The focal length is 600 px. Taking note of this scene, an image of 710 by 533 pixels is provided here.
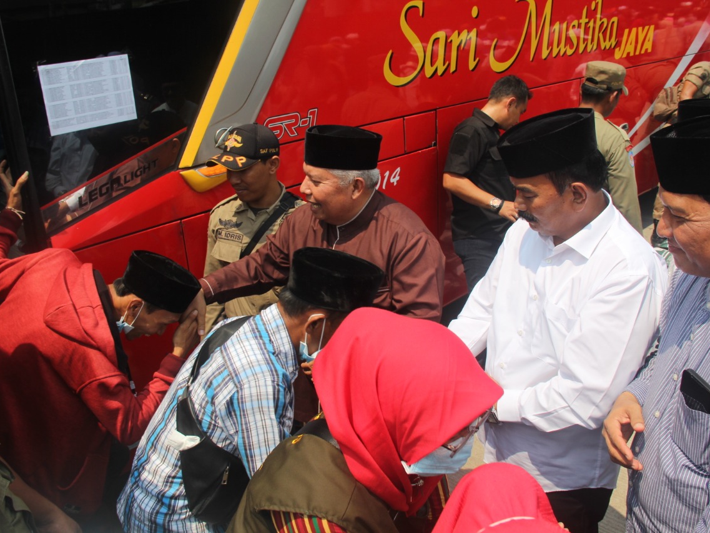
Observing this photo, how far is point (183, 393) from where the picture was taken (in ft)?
5.62

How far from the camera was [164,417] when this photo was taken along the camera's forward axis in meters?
1.77

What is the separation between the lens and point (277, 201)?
9.79ft

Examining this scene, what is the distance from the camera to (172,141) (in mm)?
2732

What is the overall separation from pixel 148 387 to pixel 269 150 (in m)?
1.21

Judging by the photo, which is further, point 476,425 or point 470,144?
point 470,144

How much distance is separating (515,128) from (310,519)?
135cm

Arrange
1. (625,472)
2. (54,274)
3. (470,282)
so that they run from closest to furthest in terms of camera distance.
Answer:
(54,274) → (625,472) → (470,282)

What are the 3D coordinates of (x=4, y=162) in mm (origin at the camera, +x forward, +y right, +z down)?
(2377, -1391, -412)

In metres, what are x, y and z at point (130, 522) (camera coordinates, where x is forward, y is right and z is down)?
(1.82, -0.68, 0.77)

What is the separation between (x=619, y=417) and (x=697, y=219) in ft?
2.01

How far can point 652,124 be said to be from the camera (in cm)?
630

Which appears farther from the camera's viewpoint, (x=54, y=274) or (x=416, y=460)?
(x=54, y=274)

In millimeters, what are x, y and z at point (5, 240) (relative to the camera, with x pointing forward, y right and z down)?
(2340, -1367, -100)

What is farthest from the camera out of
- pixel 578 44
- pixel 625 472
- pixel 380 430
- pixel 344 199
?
pixel 578 44

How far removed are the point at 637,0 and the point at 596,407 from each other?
4.80 meters

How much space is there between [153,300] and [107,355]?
0.25 meters

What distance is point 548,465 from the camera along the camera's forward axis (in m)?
1.93

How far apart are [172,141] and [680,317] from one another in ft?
7.12

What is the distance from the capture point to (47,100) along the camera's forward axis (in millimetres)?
2320

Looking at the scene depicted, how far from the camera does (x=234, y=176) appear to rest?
281 centimetres

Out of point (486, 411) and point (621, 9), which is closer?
point (486, 411)

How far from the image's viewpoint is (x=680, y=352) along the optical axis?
1.49 meters
